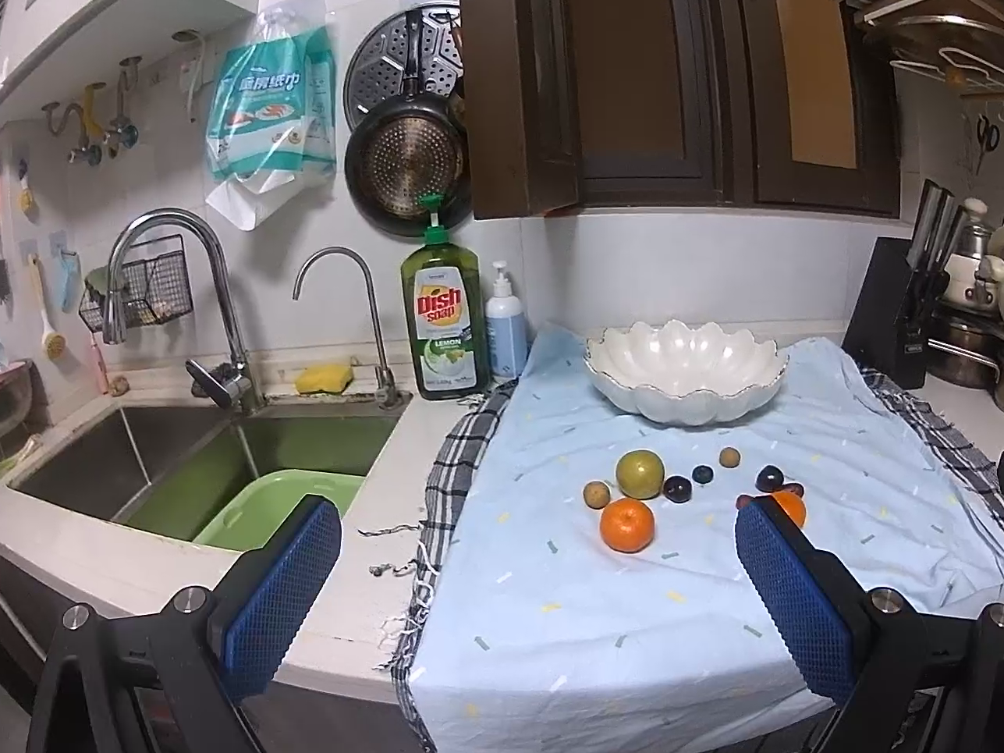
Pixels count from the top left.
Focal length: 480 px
> To drag the dish soap bottle seen at [441, 273] away from the orange seen at [628, 527], should I pull it leftward in the picture?
Yes.
> In the image, which direction should the dish soap bottle seen at [441, 273] be nudged to increase its distance from the orange seen at [628, 527], left or right?
Left.
> If the dish soap bottle seen at [441, 273] were moved to exactly where the orange seen at [628, 527] is, would it look bigger in the photo?
Yes.
> Does dragging the white scalloped bowl seen at [680, 375] leftward take it away from the middle of the image?
No.
> Moving the orange seen at [628, 527] and the dish soap bottle seen at [441, 273] only sideways so that one eclipses the other as seen from the camera, which gets eclipsed, the orange seen at [628, 527] or the dish soap bottle seen at [441, 273]?
The dish soap bottle.
> Suppose the white scalloped bowl seen at [680, 375] gets nudged to the right in the picture; would it end up more centred?
No.
